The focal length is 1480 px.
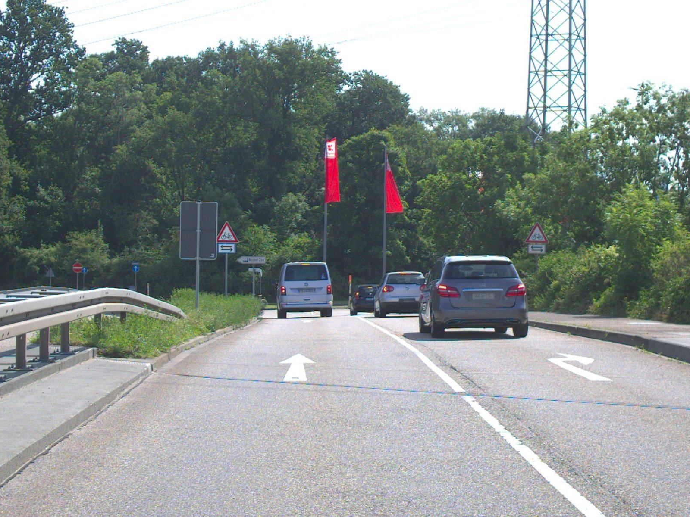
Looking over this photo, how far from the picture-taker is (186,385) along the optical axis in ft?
54.3

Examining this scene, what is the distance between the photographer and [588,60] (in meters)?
73.6

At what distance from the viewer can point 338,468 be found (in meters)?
10.3

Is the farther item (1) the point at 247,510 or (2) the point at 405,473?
(2) the point at 405,473

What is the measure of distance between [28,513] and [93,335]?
11.0m

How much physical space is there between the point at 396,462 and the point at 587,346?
46.9 feet

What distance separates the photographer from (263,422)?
13.2 metres

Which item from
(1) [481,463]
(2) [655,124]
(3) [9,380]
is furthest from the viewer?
(2) [655,124]

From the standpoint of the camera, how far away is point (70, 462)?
10.4 metres

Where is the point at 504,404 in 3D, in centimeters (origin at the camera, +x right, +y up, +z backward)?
(159, -145, -1470)

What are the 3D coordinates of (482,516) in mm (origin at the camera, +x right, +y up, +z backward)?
(794, -1485, -8564)

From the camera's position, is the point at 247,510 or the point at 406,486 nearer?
the point at 247,510

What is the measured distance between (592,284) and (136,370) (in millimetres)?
27543

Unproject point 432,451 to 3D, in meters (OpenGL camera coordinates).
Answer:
(0.67, -1.47, -11.33)

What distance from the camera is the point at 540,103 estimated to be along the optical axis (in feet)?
244

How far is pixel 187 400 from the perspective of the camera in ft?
48.8

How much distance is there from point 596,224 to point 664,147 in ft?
13.8

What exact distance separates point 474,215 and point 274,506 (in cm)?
6384

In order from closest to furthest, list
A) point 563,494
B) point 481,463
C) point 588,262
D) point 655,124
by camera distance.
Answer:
point 563,494 → point 481,463 → point 588,262 → point 655,124

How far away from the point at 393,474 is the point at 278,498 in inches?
51.9

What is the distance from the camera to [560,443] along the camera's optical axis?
11911mm

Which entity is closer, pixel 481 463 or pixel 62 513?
pixel 62 513

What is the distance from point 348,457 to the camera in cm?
1091
